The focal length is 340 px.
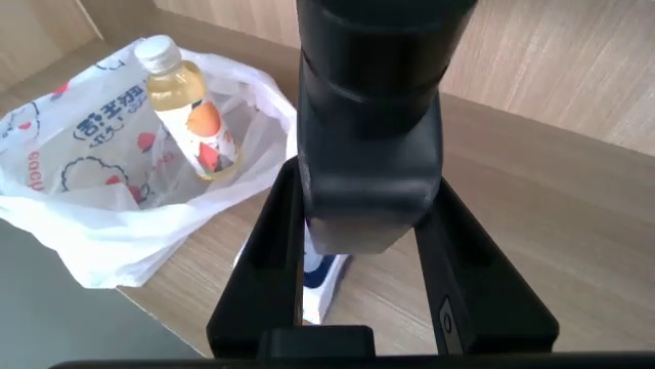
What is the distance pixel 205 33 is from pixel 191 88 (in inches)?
17.29

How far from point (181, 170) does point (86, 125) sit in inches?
4.90

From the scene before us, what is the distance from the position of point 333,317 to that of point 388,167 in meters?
0.285

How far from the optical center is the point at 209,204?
1.153 ft

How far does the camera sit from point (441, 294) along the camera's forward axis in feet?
0.286

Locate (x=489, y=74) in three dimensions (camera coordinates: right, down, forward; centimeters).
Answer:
(23.8, -15.5, 47.9)

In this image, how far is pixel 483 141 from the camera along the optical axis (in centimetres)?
48.3

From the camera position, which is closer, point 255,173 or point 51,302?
point 255,173

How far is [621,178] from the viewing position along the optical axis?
0.429 meters

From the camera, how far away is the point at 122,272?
355mm

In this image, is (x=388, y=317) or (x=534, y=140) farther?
(x=534, y=140)

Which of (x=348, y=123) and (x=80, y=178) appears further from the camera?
(x=80, y=178)

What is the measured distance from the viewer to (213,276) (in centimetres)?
36.8

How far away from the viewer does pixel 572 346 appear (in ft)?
0.992

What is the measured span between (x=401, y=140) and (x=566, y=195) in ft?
1.443

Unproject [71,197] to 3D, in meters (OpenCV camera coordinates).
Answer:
(-0.304, 0.019, 0.399)

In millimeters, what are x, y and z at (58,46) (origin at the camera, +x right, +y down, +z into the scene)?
(-513, -261, 643)

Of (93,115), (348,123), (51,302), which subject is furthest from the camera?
(51,302)

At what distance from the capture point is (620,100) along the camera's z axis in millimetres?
413

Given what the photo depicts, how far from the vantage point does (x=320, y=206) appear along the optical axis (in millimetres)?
88

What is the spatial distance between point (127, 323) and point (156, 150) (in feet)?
2.835

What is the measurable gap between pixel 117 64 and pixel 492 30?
471mm

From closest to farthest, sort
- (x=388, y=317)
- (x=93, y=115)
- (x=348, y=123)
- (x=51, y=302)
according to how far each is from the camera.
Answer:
1. (x=348, y=123)
2. (x=388, y=317)
3. (x=93, y=115)
4. (x=51, y=302)
